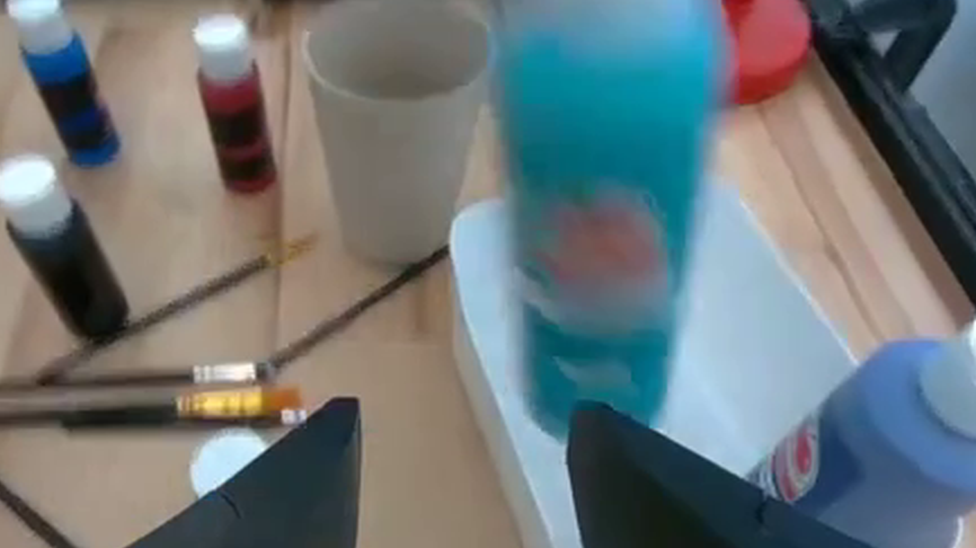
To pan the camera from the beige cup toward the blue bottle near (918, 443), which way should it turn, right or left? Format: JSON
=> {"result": "right"}
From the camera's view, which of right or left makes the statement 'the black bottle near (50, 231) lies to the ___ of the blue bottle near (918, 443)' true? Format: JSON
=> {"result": "left"}
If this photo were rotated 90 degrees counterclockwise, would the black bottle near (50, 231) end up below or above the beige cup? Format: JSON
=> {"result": "below"}
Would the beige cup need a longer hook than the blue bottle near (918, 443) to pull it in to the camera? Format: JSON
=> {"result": "yes"}
